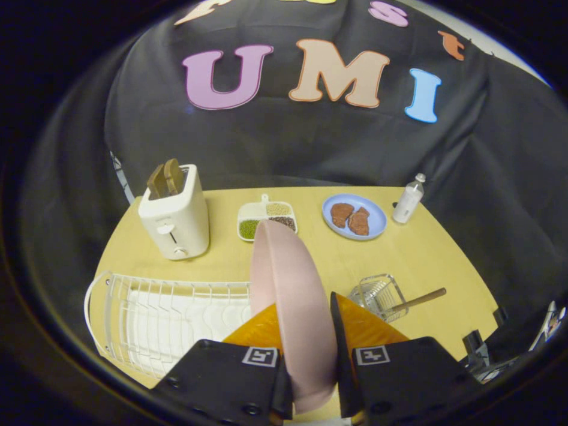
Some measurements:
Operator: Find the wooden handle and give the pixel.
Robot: (420, 299)
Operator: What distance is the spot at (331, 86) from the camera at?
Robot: 53.4cm
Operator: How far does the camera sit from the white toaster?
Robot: 32.6cm
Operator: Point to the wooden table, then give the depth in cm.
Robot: (438, 261), 43.9cm
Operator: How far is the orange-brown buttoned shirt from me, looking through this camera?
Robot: can't see any orange-brown buttoned shirt
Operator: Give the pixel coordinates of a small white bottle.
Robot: (409, 200)
